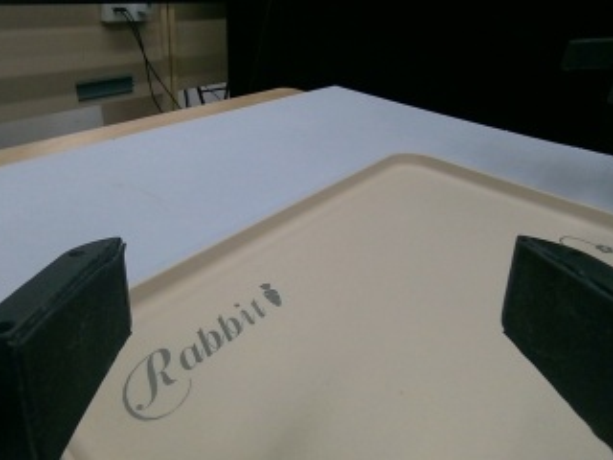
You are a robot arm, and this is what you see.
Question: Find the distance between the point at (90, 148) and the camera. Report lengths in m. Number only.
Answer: 0.388

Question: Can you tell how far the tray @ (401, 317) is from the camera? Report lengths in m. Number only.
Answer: 0.234

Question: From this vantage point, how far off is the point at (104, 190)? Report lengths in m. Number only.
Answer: 0.322

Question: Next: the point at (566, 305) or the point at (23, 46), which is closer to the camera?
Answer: point at (566, 305)

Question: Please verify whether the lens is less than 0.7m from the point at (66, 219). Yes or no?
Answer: Yes

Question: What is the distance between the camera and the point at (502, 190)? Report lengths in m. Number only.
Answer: 0.383

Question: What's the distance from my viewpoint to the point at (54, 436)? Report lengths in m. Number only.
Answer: 0.063

